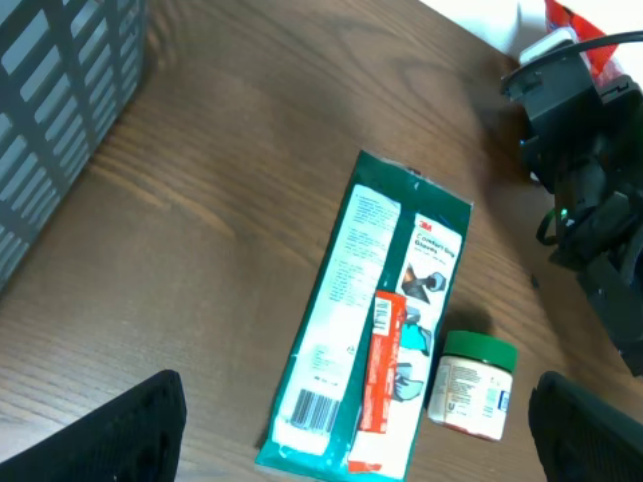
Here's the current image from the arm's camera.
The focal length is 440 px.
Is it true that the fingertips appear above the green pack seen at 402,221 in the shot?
no
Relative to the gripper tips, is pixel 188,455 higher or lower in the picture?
lower
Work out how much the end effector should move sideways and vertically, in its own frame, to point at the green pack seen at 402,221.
1.9 inches right, 4.0 inches down
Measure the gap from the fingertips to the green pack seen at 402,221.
approx 13.7 inches
